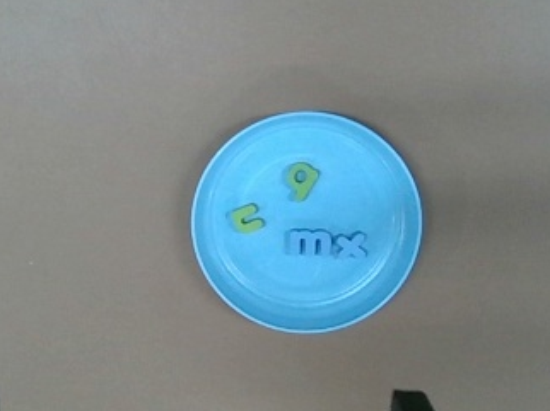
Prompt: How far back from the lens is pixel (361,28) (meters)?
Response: That's 0.567 meters.

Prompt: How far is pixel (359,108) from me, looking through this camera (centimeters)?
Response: Depth: 58.3 centimeters.

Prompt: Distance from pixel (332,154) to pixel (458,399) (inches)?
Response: Roughly 10.5 inches.

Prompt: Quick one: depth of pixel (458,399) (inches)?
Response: Approximately 25.4 inches.

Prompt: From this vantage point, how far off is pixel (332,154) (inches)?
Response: 23.1 inches from the camera.

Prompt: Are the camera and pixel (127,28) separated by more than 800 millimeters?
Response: no

